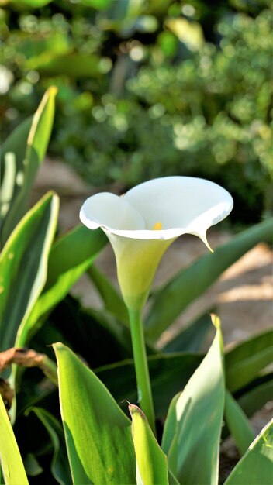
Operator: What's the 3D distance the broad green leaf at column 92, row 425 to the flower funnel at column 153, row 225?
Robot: Around 6.2 inches
